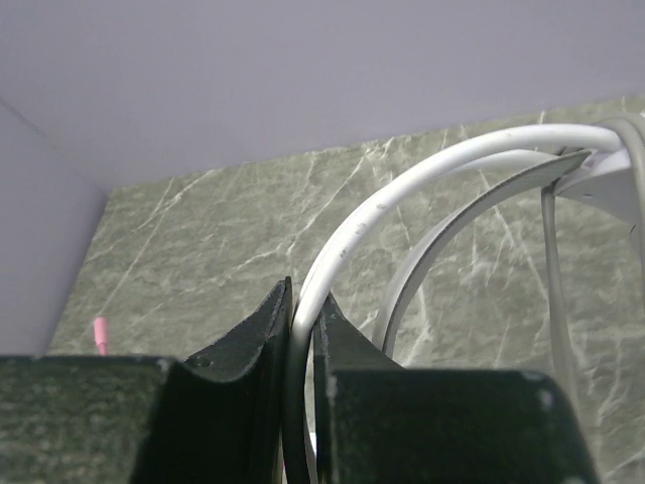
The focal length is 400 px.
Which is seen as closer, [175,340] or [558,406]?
[558,406]

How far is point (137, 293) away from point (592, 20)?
23.10 inches

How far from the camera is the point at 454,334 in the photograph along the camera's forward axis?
365 mm

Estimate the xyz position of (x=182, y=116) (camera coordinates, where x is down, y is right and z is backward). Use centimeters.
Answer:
(-16.7, -18.0, -51.1)

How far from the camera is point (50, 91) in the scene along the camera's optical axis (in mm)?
487

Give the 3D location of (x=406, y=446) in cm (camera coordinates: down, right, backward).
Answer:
(1.6, 0.7, -3.1)

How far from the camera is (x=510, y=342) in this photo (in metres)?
0.347

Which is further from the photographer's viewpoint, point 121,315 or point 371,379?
point 121,315

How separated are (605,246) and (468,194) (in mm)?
138

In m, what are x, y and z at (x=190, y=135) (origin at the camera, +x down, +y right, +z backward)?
(-0.149, -0.179, -0.540)

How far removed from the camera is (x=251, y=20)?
39.9 centimetres

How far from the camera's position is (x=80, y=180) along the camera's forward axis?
23.64 inches

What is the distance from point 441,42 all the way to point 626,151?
13.19 inches

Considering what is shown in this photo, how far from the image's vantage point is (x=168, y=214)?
0.565 m

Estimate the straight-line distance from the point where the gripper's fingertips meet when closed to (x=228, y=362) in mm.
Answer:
74

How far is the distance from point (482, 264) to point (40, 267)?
0.552 meters

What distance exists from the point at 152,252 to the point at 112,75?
22.5cm

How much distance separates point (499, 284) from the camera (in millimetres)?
375

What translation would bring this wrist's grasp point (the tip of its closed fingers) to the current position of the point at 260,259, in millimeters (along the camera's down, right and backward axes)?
(0, -67, -326)

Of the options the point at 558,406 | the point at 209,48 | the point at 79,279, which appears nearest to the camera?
the point at 558,406

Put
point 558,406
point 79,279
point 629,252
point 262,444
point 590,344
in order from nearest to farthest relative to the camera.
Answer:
point 558,406 < point 262,444 < point 590,344 < point 629,252 < point 79,279

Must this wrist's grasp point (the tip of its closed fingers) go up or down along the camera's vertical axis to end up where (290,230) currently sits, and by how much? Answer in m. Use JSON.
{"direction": "up", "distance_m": 0.035}

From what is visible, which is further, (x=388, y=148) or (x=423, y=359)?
(x=388, y=148)

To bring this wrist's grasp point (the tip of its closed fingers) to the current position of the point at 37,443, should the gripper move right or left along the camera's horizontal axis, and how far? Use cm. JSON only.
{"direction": "left", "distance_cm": 1.6}

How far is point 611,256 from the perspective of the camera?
35.8cm

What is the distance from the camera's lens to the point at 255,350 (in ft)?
0.279

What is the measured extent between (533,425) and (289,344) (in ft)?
0.272
